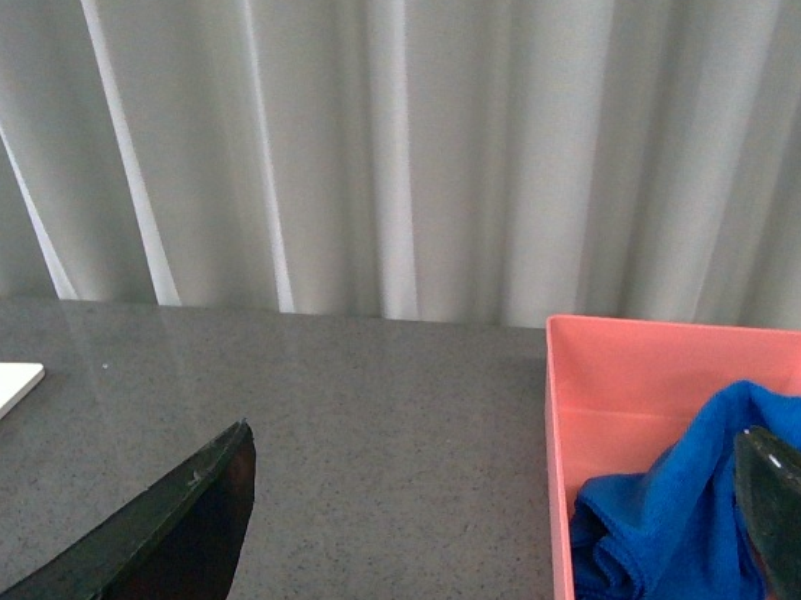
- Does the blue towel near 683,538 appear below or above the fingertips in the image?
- The blue towel near 683,538 appears below the fingertips in the image.
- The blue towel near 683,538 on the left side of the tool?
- No
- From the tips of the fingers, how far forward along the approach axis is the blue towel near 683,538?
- The remaining forward travel before the fingers are even with the blue towel near 683,538 is 7.5 in.
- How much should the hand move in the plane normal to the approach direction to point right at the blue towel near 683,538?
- In the gripper's own frame, pointing the fingers straight at the blue towel near 683,538 calls for a shift of 6.4 in to the right and 10.5 in down.
